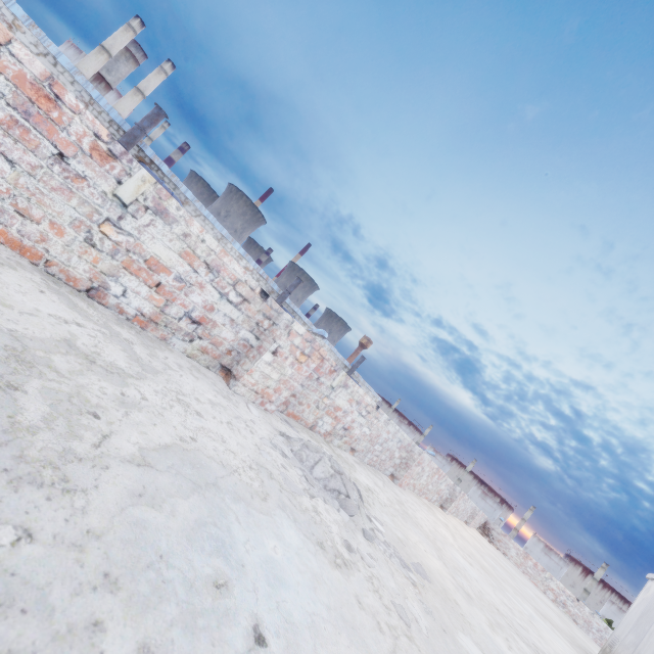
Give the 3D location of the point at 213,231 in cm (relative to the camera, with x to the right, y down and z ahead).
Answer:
(-748, -627, 2145)

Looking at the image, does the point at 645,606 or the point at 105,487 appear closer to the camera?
the point at 105,487

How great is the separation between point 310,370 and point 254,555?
6.81 ft

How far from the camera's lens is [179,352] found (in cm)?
251

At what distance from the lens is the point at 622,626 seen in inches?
289

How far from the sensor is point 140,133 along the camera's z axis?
52.9 feet

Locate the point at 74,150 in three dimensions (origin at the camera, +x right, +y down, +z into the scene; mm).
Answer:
(-1298, -905, 1679)

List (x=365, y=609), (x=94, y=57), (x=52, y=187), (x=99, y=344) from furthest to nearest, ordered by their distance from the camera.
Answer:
1. (x=94, y=57)
2. (x=52, y=187)
3. (x=99, y=344)
4. (x=365, y=609)

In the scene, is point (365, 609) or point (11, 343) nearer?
point (11, 343)

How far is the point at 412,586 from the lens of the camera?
212 centimetres

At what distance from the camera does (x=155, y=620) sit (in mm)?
704

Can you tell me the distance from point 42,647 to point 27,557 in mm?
162

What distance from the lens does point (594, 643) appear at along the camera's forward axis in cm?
1173

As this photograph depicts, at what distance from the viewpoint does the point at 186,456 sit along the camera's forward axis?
1.35 metres

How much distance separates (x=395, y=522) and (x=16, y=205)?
384 cm

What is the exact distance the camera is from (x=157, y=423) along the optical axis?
139 cm

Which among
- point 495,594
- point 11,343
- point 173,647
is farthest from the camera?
point 495,594

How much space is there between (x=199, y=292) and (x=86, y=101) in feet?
64.4

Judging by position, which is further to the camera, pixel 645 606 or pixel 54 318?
pixel 645 606

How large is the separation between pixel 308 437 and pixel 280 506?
1915mm

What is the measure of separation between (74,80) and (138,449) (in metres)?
21.0

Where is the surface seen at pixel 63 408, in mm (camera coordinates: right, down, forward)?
(-831, 257, 1033)

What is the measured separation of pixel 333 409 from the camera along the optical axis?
4.07 meters
